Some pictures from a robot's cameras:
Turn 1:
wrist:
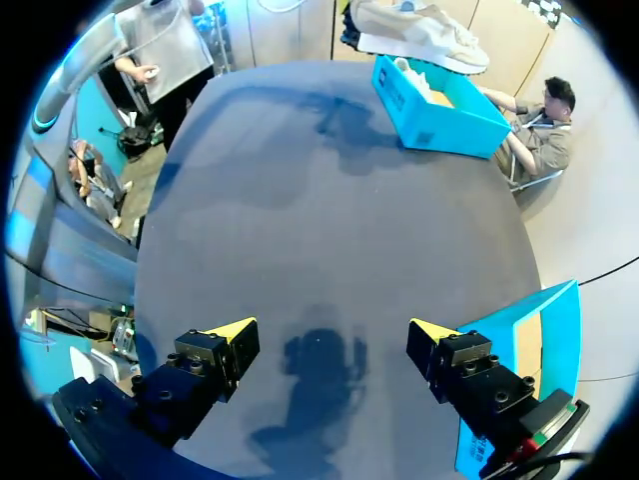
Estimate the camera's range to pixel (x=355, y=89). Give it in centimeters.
53.6 cm.
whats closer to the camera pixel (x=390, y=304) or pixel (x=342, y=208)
Pixel (x=390, y=304).
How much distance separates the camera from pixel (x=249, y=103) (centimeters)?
49.5 cm.
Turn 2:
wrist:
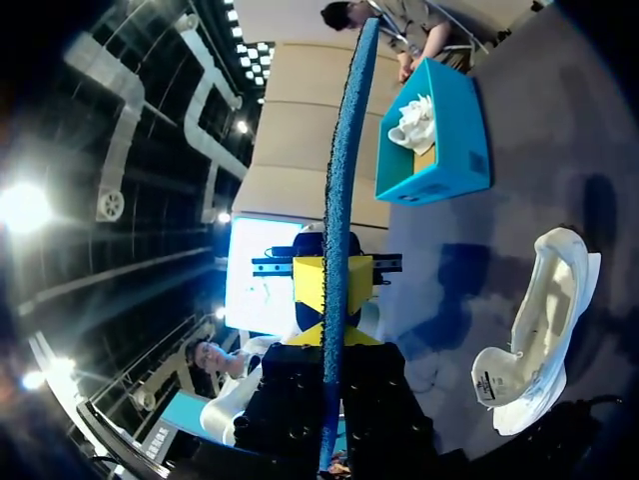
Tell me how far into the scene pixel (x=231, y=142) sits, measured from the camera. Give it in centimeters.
500.1 cm.
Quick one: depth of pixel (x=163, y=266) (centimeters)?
367.2 cm.
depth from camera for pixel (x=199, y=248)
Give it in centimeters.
481.4 cm.
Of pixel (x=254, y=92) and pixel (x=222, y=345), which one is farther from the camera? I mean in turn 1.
Pixel (x=254, y=92).
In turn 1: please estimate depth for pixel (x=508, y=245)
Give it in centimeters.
37.9 cm.
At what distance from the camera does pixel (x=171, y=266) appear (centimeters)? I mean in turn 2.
392.3 cm.
